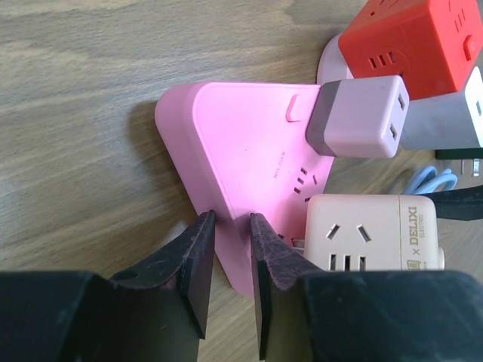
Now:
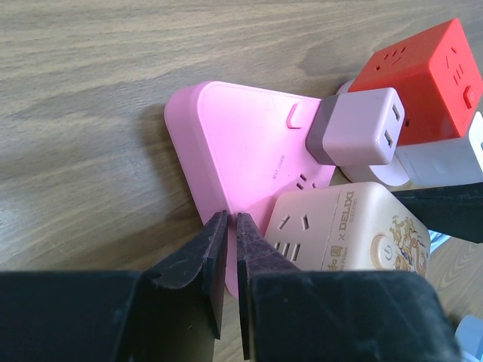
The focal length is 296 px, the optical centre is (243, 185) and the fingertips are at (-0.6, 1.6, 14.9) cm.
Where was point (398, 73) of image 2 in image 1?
[395, 17]
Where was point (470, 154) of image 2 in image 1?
[465, 114]
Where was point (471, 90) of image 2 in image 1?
[472, 40]
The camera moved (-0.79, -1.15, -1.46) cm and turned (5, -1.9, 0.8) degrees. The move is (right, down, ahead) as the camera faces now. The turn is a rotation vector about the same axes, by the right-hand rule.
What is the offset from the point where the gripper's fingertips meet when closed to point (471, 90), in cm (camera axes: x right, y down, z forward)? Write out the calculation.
In image 1: (472, 40)
Lens distortion: small
Corrected for the turn = (472, 40) rotated by (-5, 1.9, -0.8) degrees = (477, 64)
Disparity in y = 64 - 90 = -26 px
Pixels from centre = 64 - 185 = -121 px
Depth = (focal length * move down - pixels from centre * move ahead) / disparity = (296 * (-1.15) - (-121) * (-1.46)) / (-26) = (-340.4 - 176.66) / (-26) = -517.06 / (-26) = 19.9 cm
Right of the camera: about 15.5 cm
Down from the camera: about -6.4 cm
From the fingertips = (right, down, depth) - fingertips = (15.5, -6.4, 19.9) - (-0.6, 1.6, 14.9) = (16.1, -8.0, 5.0) cm
Is that point where the fingertips would close? no
